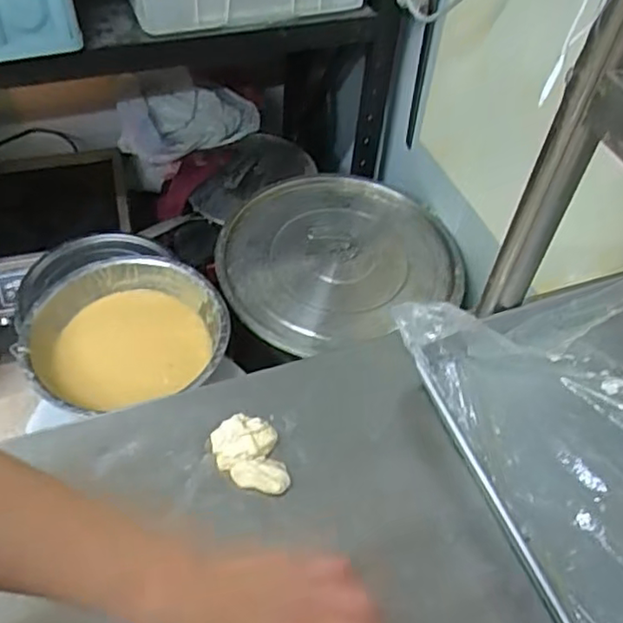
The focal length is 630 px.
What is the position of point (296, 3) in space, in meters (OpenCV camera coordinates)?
(-0.026, -0.531, 1.089)

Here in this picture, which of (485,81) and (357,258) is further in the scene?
(357,258)

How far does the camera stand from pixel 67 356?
108.4cm

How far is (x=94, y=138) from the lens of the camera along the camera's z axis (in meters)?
1.80

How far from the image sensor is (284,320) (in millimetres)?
1173

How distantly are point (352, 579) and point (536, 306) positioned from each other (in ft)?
1.12

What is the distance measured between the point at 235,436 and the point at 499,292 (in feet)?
0.91

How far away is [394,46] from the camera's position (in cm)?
118.0

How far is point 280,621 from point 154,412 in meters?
0.25

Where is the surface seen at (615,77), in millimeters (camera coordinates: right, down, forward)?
(202, -155, 419)

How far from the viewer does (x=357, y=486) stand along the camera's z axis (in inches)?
21.52

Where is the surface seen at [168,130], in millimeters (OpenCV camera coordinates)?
(-372, -472, 1646)

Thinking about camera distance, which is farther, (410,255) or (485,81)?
(410,255)

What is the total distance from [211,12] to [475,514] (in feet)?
2.99

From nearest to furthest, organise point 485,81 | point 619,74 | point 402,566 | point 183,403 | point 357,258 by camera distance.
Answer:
1. point 619,74
2. point 402,566
3. point 183,403
4. point 485,81
5. point 357,258

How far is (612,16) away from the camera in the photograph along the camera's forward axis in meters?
0.40

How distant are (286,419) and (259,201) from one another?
32.46 inches

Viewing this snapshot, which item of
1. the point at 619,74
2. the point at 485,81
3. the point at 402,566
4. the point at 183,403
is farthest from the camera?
the point at 485,81

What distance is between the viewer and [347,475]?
55.1 centimetres

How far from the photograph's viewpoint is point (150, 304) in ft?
3.76

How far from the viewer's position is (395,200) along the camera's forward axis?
1351 millimetres

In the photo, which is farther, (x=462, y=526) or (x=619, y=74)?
(x=462, y=526)

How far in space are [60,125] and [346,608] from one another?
1.68 metres
